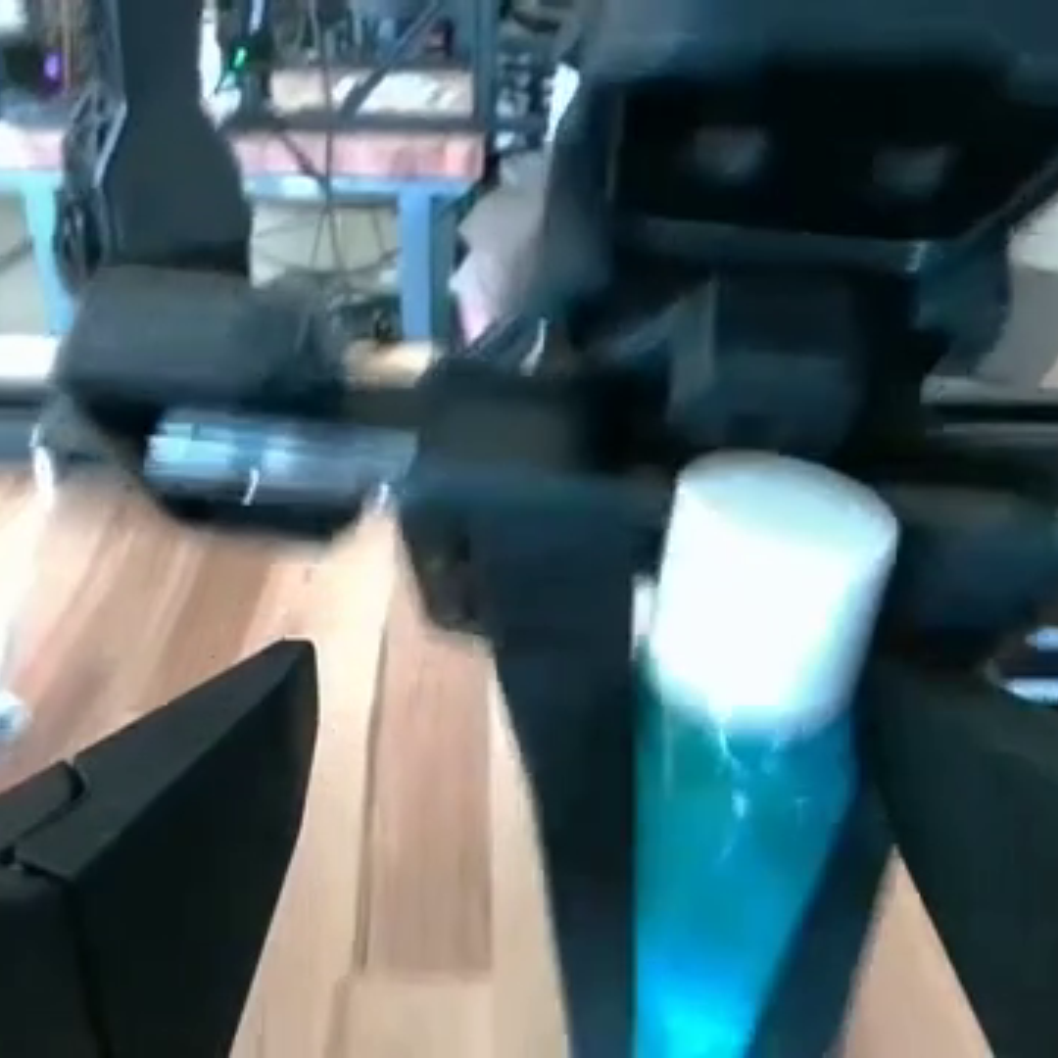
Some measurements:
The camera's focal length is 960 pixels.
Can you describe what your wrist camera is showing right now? Black gripper jaws and other dark robot hardware fill much of the view above a wooden surface with light and darker strips. Another black gripper-like mechanism is next to a blue-green item with a white top. The background is blurry, with blue-framed furniture and plenty of cables.
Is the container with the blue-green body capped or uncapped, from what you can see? It looks capped.
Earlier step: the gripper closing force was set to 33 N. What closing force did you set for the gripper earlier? 33 N
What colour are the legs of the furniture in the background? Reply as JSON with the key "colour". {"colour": "blue"}
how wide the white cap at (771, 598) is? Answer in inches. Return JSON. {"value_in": 0.9}
